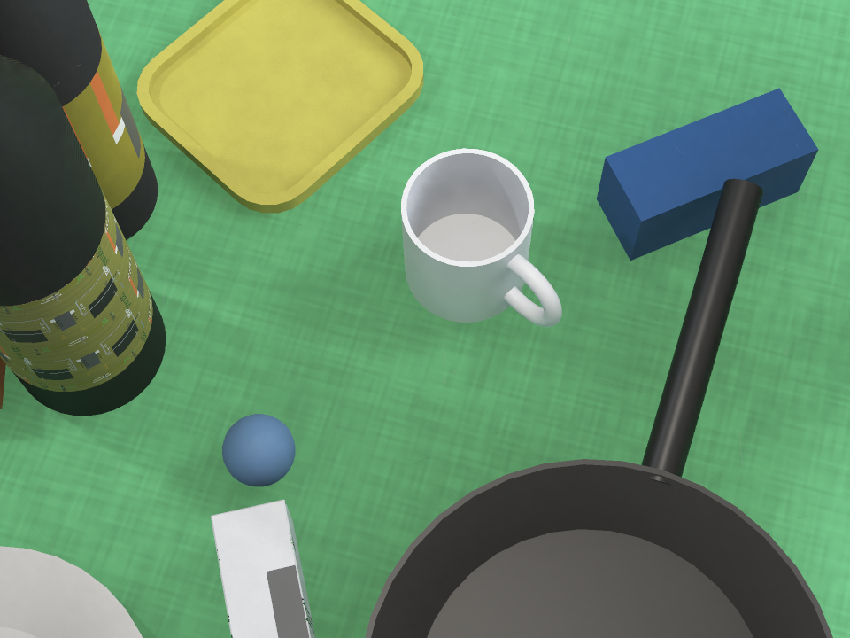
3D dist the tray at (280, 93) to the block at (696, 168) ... 26.4 cm
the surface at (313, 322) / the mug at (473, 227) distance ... 11.1 cm
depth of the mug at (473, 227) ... 82.8 cm
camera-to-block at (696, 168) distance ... 78.9 cm
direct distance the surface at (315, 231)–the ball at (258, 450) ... 15.6 cm
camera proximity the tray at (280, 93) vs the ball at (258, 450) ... The ball
